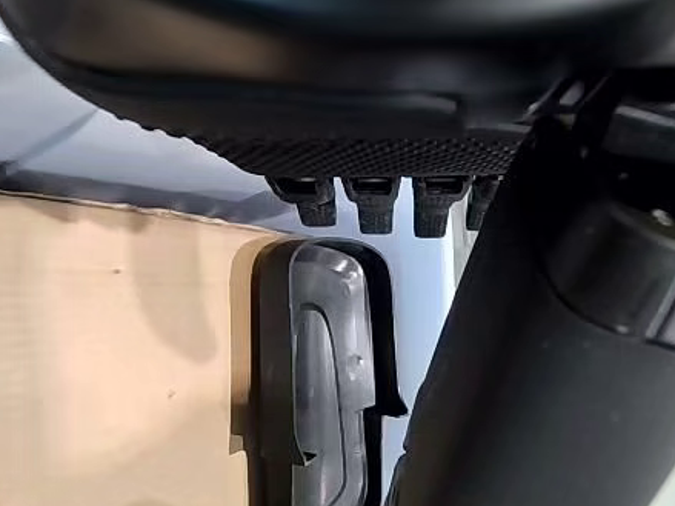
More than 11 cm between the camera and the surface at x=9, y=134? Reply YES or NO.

YES

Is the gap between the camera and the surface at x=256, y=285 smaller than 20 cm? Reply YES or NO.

NO

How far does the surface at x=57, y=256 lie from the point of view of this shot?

Approximately 27.8 cm

